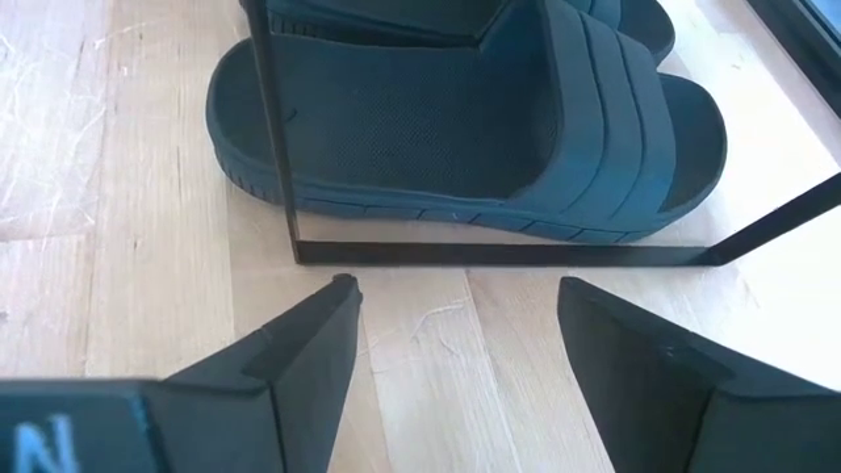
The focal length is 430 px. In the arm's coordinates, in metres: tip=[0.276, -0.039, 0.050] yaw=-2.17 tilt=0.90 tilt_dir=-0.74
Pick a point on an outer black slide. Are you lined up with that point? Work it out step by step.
Outer black slide: pixel (500, 118)
Going straight down, the gripper lands at: (417, 369)
Error right in the picture ≈ 0.035 m
Error up in the picture ≈ 0.116 m
Picture right, in the arm's axes = (cos(yaw), sin(yaw)) = (cos(-2.17), sin(-2.17)) = (-0.564, -0.826)
Picture up, in the arm's axes = (-sin(yaw), cos(yaw)) = (0.826, -0.564)
Move = error right × picture right + error up × picture up = 0.035 × (-0.564, -0.826) + 0.116 × (0.826, -0.564) = (0.076, -0.094) m
New position = tip + move = (0.276, -0.039) + (0.076, -0.094) = (0.352, -0.133) m
Distance to move = √(0.076² + (-0.094)²) = 0.121 m
Lined up (within 0.02 m)? 0.121 ≥ 0.02, so no
